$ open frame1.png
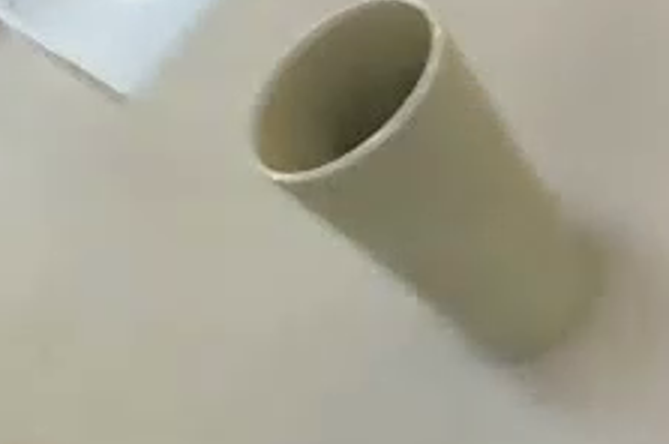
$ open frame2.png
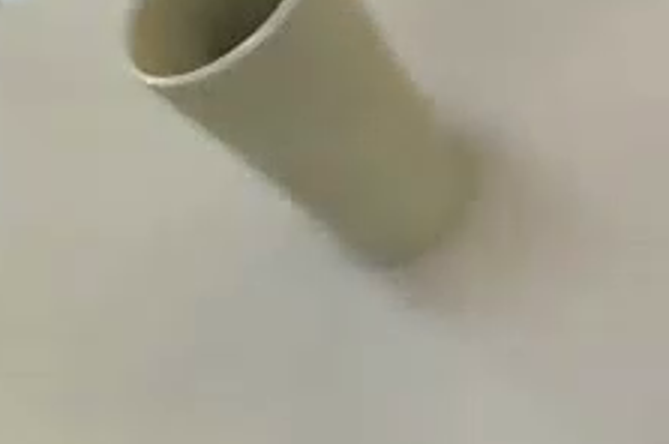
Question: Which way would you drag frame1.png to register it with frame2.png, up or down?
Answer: up

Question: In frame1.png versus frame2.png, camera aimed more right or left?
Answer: left

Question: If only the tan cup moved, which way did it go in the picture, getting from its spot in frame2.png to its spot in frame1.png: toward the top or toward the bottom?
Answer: toward the bottom

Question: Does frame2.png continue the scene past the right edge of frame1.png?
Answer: yes

